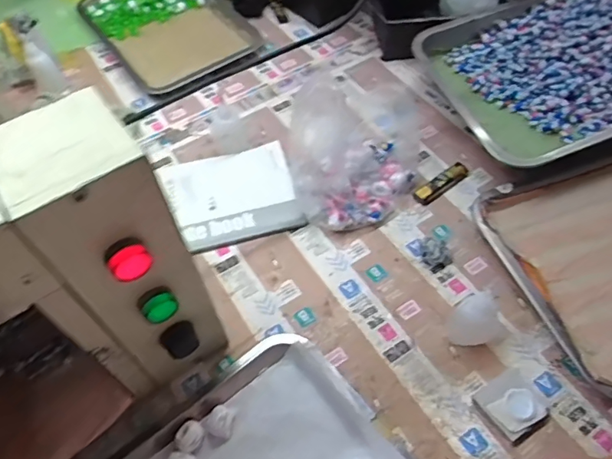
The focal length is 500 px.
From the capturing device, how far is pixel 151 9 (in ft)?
2.734

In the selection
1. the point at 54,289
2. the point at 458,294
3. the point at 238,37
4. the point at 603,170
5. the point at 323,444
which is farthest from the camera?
the point at 238,37

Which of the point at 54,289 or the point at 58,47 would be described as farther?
the point at 58,47

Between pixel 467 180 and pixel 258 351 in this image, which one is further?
pixel 467 180

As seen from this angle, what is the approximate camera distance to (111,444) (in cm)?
47.2

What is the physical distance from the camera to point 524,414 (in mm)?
449

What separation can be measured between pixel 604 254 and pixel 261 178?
40.3 cm

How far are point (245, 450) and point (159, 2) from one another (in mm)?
715

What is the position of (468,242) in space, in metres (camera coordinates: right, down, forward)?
(0.185, 0.015, 0.569)

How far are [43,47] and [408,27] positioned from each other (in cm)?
51.2

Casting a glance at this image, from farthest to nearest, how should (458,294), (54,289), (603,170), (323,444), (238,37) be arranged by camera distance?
(238,37) > (603,170) > (458,294) > (323,444) > (54,289)

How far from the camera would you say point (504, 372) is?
0.484 meters

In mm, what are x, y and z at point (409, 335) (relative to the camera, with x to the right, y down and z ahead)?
(107, 108, 515)

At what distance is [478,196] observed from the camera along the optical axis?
592 mm

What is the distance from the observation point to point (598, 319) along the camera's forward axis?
0.510 m

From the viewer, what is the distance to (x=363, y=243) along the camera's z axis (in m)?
0.578

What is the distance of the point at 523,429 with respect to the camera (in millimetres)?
445

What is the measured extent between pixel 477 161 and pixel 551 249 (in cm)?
13.7

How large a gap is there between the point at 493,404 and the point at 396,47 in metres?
0.496

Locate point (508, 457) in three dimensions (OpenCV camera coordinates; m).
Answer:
(0.178, 0.199, 0.439)

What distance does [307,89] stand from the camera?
56.8cm

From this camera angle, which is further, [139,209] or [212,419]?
[212,419]

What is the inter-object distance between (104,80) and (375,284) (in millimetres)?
526
